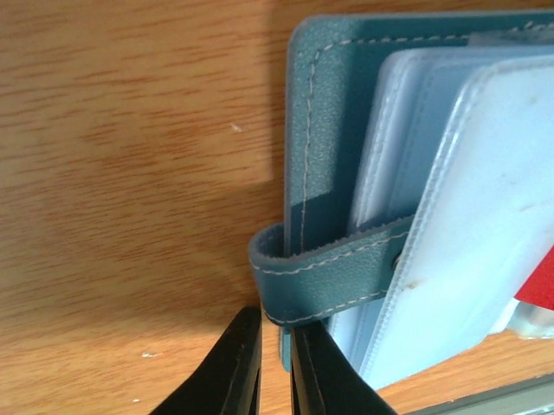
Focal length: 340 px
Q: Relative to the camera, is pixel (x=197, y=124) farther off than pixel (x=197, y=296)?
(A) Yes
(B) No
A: B
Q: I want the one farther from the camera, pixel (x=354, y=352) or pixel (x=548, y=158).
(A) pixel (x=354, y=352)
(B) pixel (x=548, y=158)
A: A
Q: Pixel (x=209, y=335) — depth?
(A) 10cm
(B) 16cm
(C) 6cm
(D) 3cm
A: A
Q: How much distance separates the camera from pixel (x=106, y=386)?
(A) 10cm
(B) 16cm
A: A
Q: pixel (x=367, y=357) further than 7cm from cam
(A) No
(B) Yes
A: B
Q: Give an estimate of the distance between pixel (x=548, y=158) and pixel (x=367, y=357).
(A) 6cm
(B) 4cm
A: A
